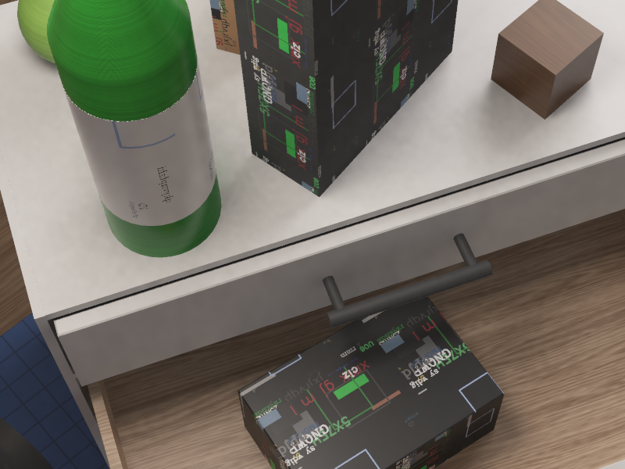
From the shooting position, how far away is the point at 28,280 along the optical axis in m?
0.770

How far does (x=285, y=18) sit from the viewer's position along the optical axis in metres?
0.659

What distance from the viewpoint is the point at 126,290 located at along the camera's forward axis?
0.766 metres

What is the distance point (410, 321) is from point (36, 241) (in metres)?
0.272

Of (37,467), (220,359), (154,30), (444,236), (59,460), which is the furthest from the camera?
(59,460)

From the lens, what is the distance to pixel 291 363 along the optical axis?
2.810 feet

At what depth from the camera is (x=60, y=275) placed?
30.39 inches

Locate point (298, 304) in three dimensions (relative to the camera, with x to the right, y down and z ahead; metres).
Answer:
(-0.010, 0.049, 0.838)

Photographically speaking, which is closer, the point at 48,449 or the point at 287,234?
the point at 287,234

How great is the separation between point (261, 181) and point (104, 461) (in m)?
0.500

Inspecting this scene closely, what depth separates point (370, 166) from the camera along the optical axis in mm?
808

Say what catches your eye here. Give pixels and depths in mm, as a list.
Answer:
- box [374,396]: 842 mm

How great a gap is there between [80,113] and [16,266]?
1673 mm

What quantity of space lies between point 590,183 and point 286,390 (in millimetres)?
257

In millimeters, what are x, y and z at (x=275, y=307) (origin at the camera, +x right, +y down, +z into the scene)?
(-26, 51, 831)

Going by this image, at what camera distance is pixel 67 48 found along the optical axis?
61.4cm

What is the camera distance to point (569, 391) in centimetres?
91.6

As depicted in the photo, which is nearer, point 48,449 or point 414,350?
point 414,350
